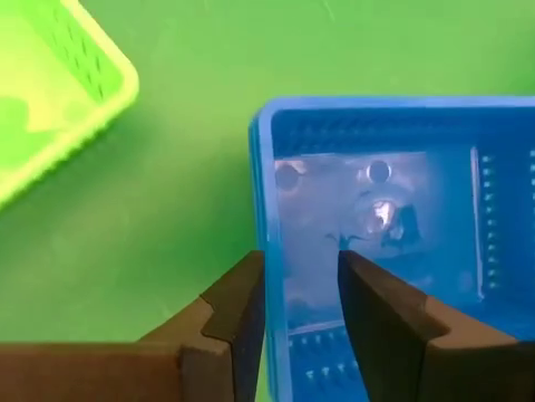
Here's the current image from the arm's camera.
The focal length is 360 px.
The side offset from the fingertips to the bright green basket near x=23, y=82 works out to 11.8 centimetres left.
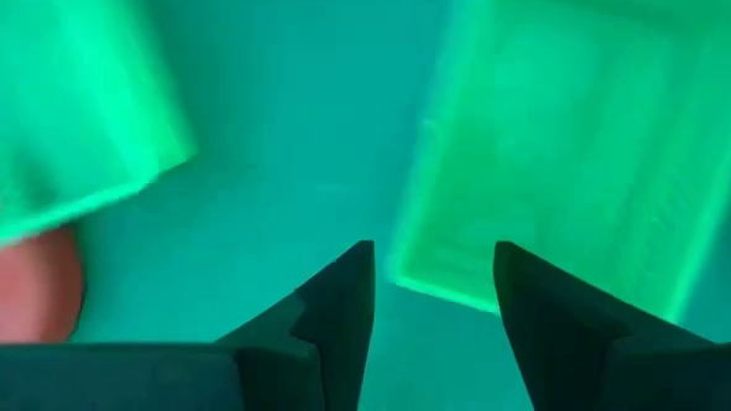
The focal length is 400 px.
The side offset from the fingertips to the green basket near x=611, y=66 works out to 9.5 centimetres right.
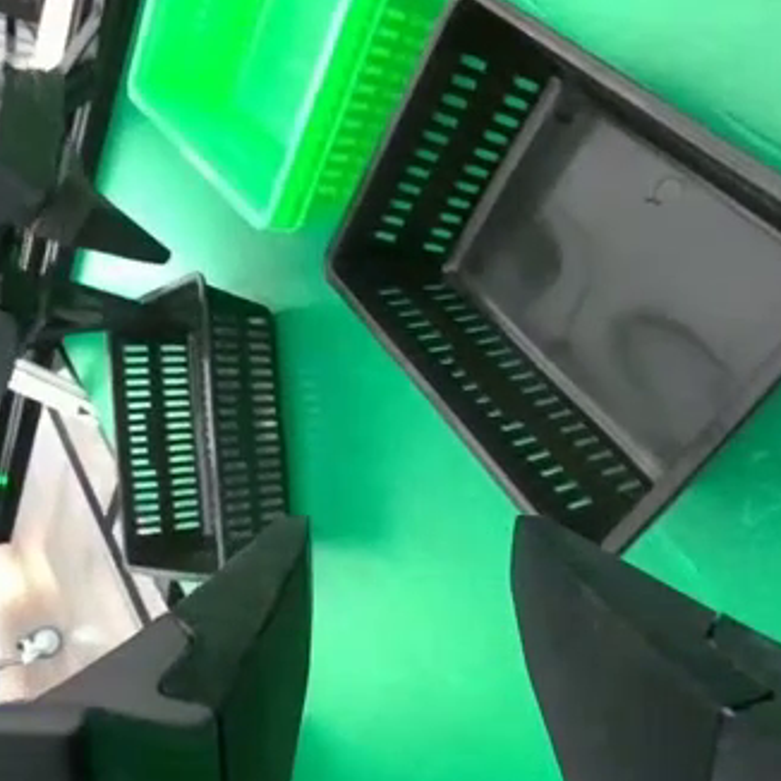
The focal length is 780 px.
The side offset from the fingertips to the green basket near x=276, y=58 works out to 4.2 centimetres left.
